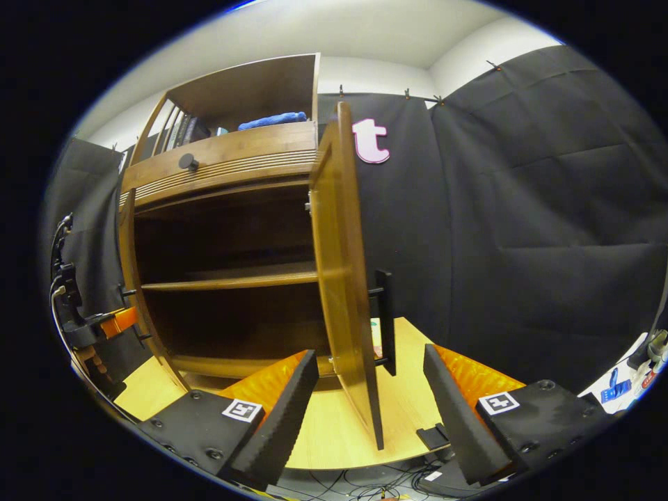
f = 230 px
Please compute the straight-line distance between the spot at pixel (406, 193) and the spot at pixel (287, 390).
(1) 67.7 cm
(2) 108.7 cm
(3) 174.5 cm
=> (2)
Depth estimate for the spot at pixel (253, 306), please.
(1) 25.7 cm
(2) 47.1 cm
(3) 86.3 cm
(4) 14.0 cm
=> (3)
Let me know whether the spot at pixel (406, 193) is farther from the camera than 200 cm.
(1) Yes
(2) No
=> (2)
